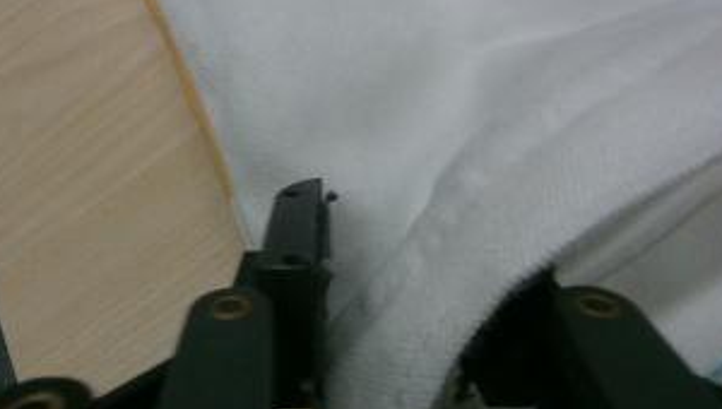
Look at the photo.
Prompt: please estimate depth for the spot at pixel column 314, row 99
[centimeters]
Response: 15.5 cm

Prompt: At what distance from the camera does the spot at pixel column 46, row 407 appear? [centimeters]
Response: 6.0 cm

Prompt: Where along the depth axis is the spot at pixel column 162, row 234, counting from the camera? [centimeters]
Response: 15.3 cm

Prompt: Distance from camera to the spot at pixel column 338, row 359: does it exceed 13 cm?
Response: no

